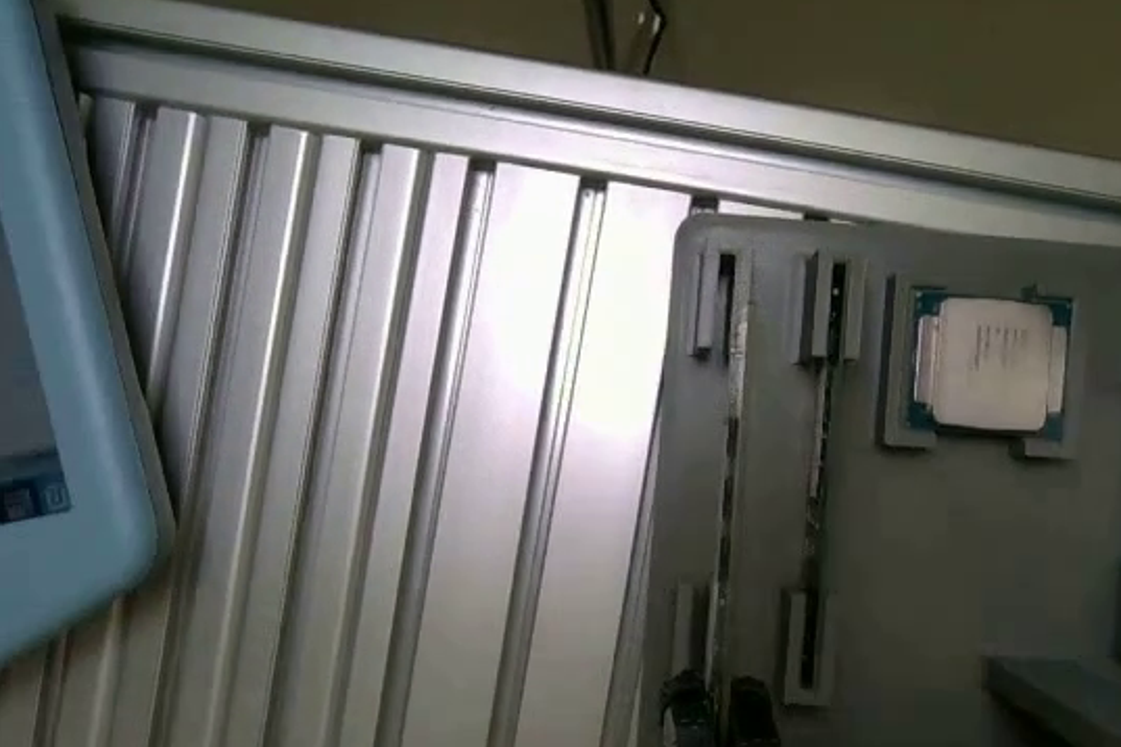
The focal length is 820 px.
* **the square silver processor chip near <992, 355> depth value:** 10.3 in
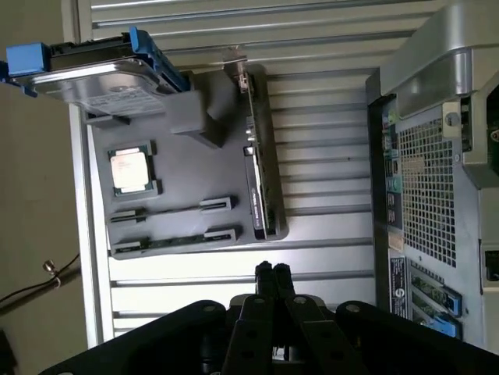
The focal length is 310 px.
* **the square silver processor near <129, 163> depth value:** 13.8 in
